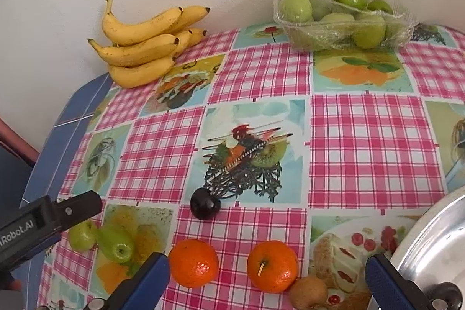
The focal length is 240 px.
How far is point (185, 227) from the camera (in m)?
0.210
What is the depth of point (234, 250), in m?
0.190
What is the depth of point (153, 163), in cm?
25.7
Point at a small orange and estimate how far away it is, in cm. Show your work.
Pixel: (272, 269)
Edge pixels: (246, 266), (298, 266)
Size in the image = 298 − 246 = 52 px
Actual size ≈ 3.5 cm
Distance from the camera = focal length × actual size / size in the image = 240 × 3.5 / 52 = 16.2 cm
